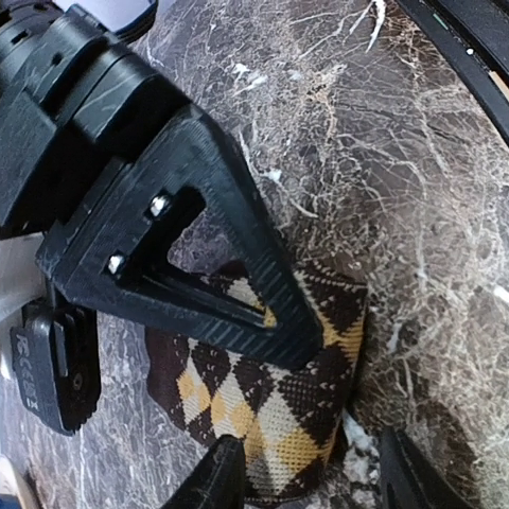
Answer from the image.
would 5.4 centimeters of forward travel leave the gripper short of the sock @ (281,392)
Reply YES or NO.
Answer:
NO
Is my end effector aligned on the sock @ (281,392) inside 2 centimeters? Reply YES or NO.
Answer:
YES
